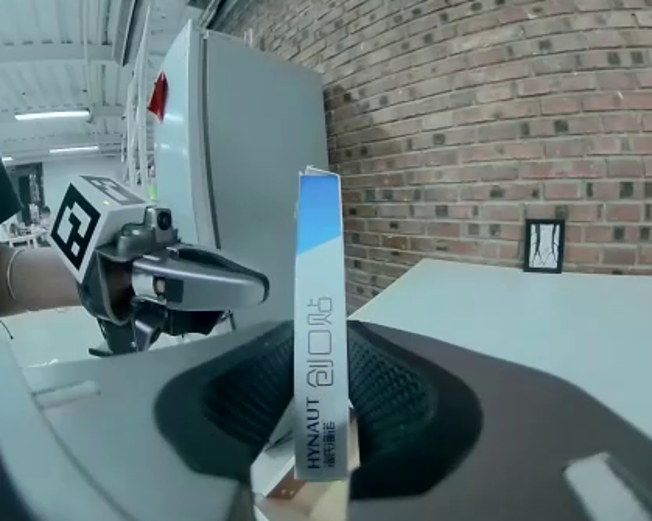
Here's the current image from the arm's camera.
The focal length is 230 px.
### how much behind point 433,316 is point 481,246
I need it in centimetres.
Seen from the camera, point 481,246 lies further off than point 433,316 by about 18.1 centimeters.

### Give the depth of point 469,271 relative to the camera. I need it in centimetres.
Looking through the camera, point 469,271 is about 66.6 centimeters away.

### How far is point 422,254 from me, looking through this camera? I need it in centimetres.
Relative to the camera, point 422,254 sits at a depth of 82.1 centimeters.

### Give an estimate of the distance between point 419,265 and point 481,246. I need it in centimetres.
The real-world distance between point 419,265 and point 481,246 is approximately 21.0 centimeters.

